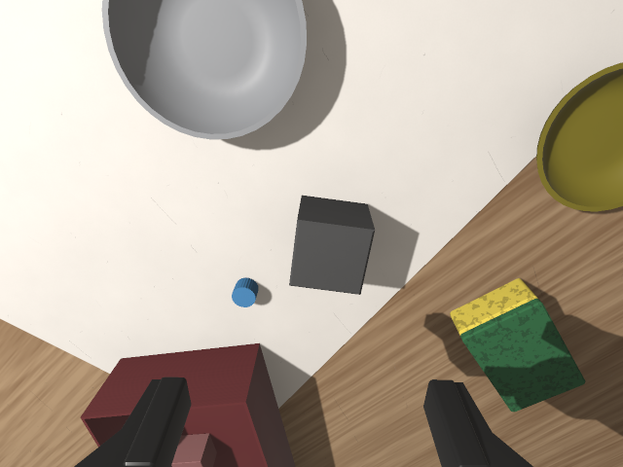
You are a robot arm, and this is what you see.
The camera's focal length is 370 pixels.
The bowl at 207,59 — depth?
8.3 inches
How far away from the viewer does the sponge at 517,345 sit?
10.0 inches
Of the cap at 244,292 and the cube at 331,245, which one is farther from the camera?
the cap
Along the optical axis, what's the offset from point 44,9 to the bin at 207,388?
2.4 inches
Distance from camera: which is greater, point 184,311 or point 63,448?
point 63,448
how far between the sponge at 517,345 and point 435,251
3.3 inches
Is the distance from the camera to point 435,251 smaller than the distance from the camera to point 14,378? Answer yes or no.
yes
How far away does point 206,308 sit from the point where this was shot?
11.4 inches
